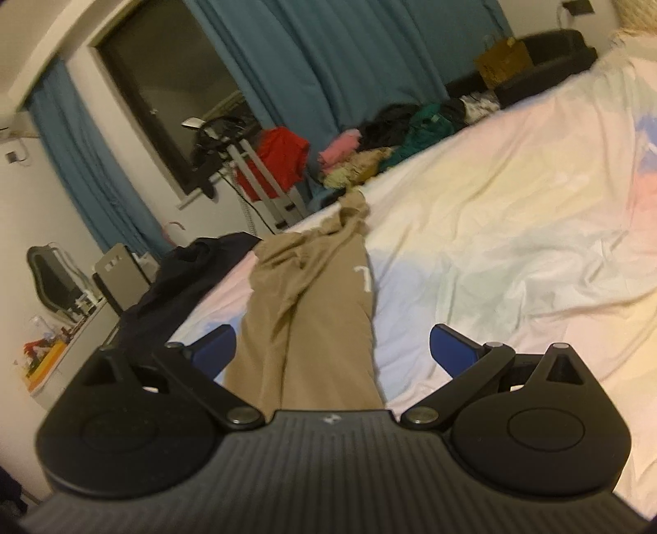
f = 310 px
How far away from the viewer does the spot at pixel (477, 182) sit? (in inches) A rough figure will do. 19 in.
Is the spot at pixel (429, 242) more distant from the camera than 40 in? Nope.
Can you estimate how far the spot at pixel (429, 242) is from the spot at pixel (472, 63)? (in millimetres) 1615 mm.
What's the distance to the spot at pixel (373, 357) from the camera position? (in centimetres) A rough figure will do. 32 cm.
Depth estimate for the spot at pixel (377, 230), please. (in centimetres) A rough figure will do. 50 cm.
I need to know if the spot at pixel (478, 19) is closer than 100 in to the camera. Yep.
